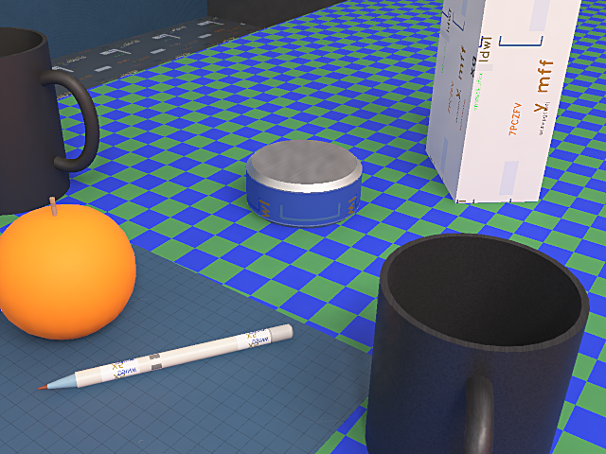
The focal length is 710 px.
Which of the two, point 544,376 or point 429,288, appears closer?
point 544,376

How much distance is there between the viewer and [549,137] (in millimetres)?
517

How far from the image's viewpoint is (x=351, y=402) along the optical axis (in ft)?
1.160

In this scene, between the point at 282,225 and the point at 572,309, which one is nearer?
the point at 572,309

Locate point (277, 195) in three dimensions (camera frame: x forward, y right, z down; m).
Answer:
(0.488, -0.017, -0.022)

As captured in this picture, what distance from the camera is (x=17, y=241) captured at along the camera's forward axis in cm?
35.6

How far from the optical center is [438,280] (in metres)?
0.333

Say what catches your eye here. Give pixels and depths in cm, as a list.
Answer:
- can [303,183]: 48.4 cm
- pen [171,357]: 36.9 cm
- mug [36,124]: 49.2 cm

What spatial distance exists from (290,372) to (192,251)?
135 mm

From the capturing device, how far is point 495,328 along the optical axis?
1.117ft

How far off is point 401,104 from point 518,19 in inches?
10.05

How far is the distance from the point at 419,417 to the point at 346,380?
9.0 centimetres

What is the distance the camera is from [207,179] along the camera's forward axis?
565 millimetres

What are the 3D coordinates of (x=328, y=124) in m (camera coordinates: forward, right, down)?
(0.671, 0.024, -0.097)

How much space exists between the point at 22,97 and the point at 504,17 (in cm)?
32.6

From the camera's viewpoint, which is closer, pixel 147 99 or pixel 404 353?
pixel 404 353

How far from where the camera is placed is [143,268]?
1.485 feet

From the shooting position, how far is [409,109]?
2.331 ft
